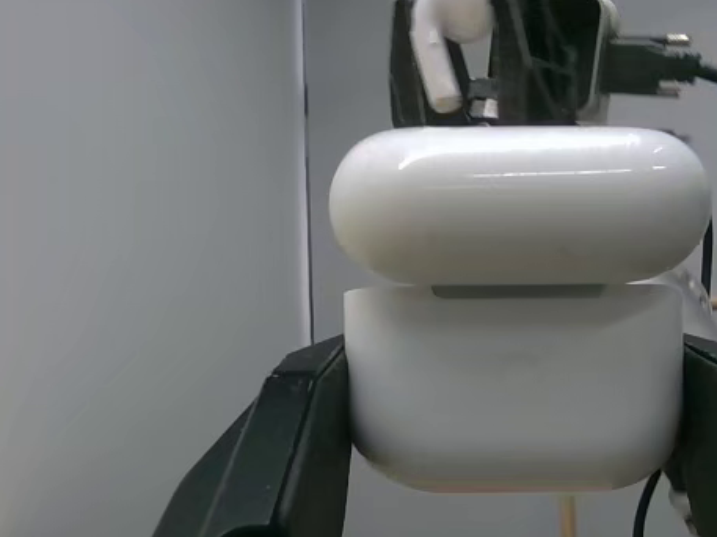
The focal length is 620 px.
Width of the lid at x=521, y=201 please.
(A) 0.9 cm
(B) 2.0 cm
(B) 2.0 cm
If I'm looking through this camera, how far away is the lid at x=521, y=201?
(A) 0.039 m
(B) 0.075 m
(B) 0.075 m
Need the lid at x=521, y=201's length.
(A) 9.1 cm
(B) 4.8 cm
(B) 4.8 cm
